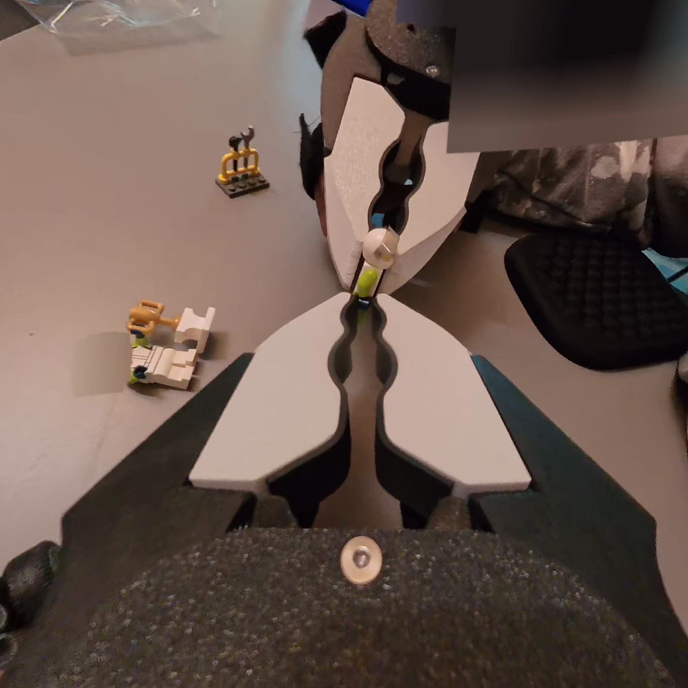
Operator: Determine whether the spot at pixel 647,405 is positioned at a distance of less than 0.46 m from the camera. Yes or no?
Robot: yes
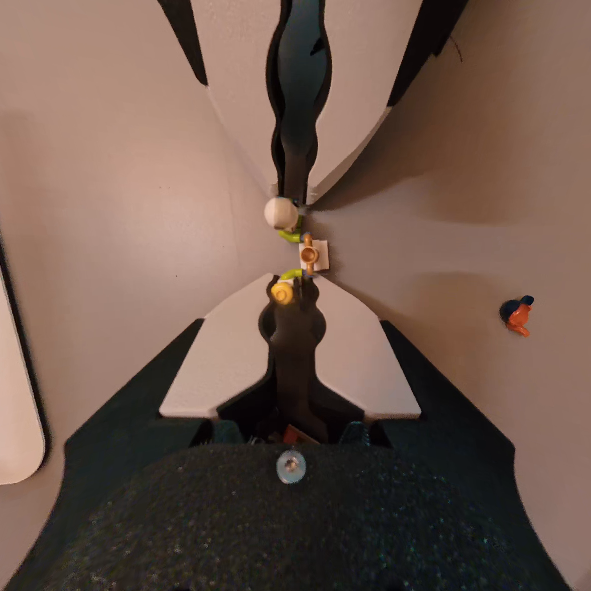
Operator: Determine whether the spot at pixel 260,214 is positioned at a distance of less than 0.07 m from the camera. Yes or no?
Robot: no
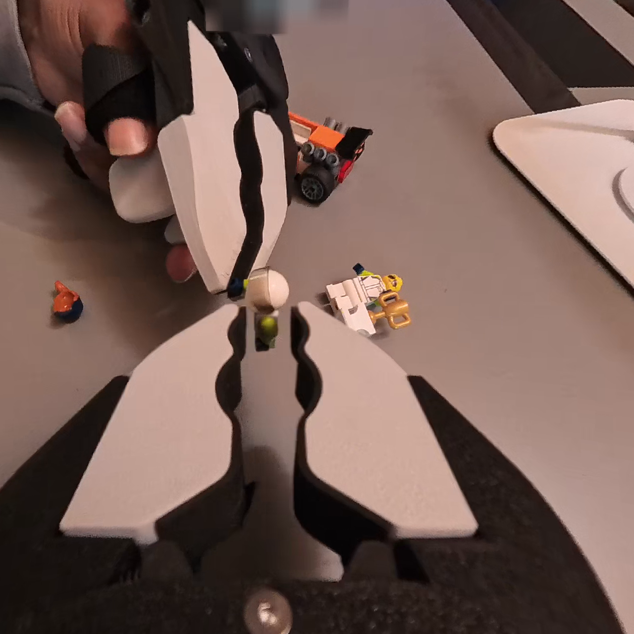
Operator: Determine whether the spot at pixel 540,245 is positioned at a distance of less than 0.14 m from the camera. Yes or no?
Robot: no
